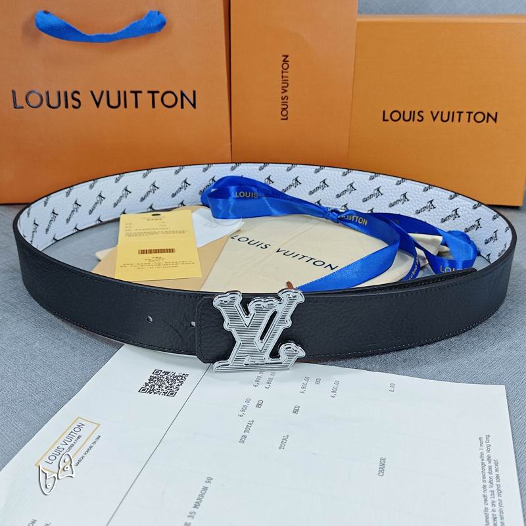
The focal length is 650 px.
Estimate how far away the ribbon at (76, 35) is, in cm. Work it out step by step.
Edge pixels: (34, 23), (166, 23)
Actual size ≈ 11.6 cm
Size in pixels = 166 - 34 = 132 px
Depth = focal length * actual size / size in pixels = 650 * 11.6 / 132 = 57.1 cm
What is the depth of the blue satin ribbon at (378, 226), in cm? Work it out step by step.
Edge pixels: (200, 198), (473, 264)
Actual size ≈ 20.9 cm
Size in pixels = sqrt((473 - 200)^2 + (264 - 198)^2) = 281 px
Depth = focal length * actual size / size in pixels = 650 * 20.9 / 281 = 48.3 cm
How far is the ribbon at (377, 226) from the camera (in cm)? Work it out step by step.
Edge pixels: (200, 197), (473, 264)
Actual size ≈ 21.0 cm
Size in pixels = sqrt((473 - 200)^2 + (264 - 197)^2) = 281 px
Depth = focal length * actual size / size in pixels = 650 * 21.0 / 281 = 48.6 cm
